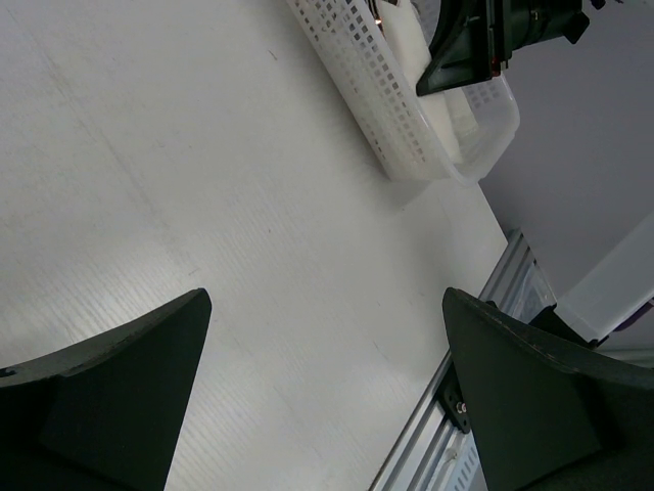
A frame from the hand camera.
How far past the fingertips, in the pointing direction, is the white perforated basket at (351, 45)?
[a] 524 mm [b] 349 mm
b

Where is the white perforated basket at (351, 45) left-right relative to the gripper fingers, and how far?
[a] right by 36 mm [b] left by 36 mm
a

